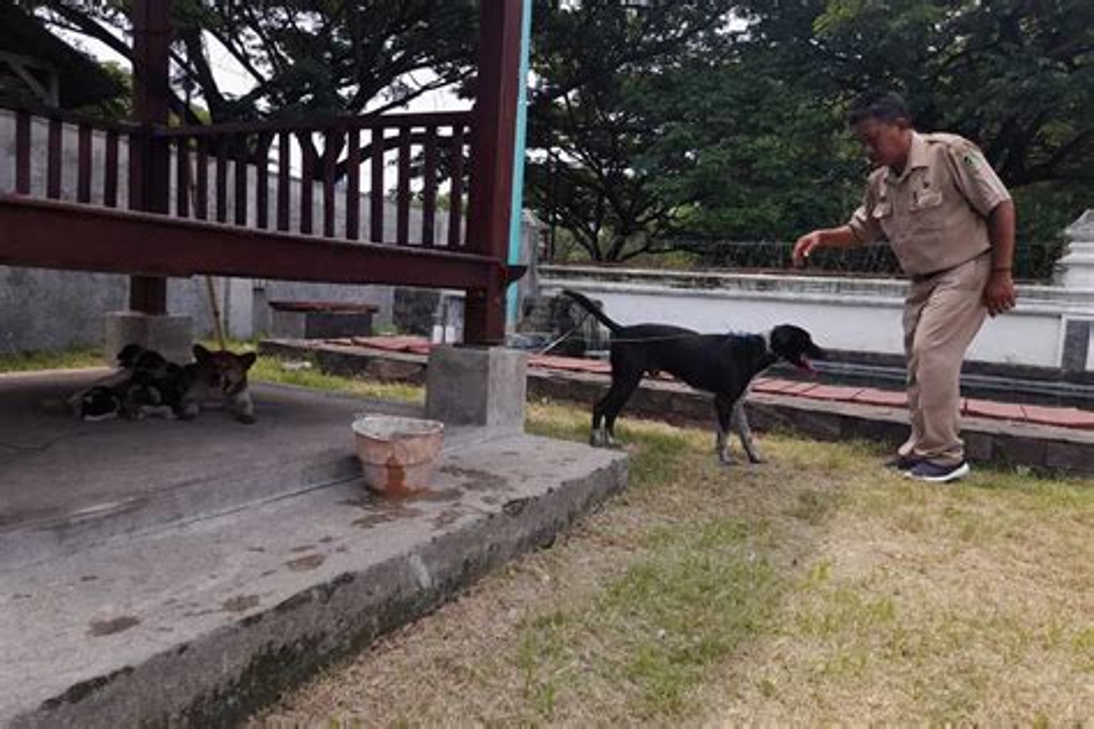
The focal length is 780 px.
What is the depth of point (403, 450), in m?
2.414
